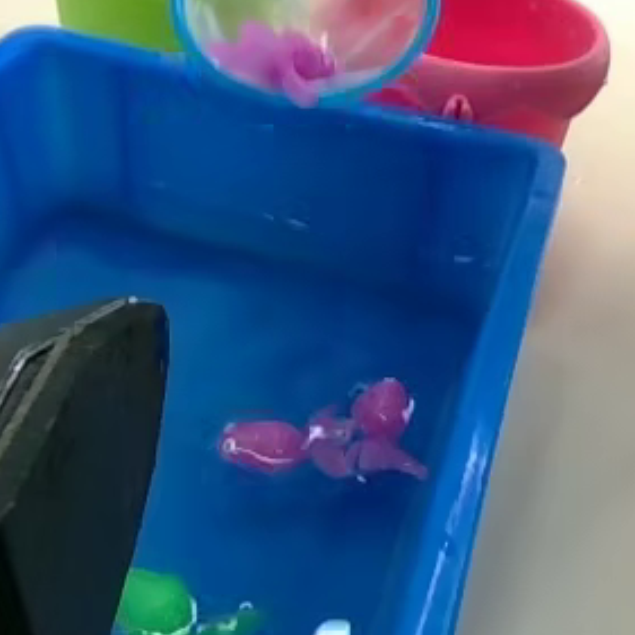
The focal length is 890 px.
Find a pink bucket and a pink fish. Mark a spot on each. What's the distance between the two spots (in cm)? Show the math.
Pink bucket: at (500, 82), depth ≈ 28.9 cm
Pink fish: at (270, 446), depth ≈ 24.2 cm
Difference across the image ≈ 13.3 cm
Depth difference = 28.9 - 24.2 = 4.7 cm
Straight-line distance = √(difference across the image² + depth difference²) = √(13.3² + 4.7²) = 14.1 cm
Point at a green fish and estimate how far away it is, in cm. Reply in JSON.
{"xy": [159, 609], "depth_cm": 19.6}
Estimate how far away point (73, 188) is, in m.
0.317
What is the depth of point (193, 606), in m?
0.203
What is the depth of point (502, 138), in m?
0.276
